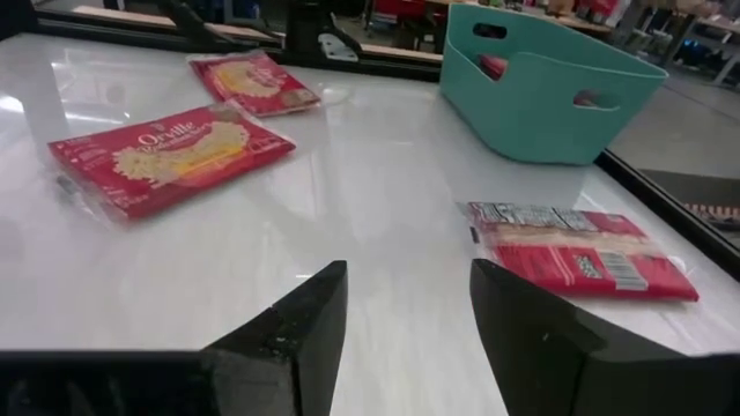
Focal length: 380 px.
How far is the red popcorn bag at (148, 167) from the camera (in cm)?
29.5
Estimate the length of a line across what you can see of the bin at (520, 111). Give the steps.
Actual span ≈ 24.2 cm
Opposite edges: (444, 52), (622, 127)
Span in pixels = √((622 - 444)² + (127 - 52)²) = 193 px
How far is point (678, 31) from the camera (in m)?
3.185
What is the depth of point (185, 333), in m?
0.198
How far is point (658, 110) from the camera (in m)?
3.816
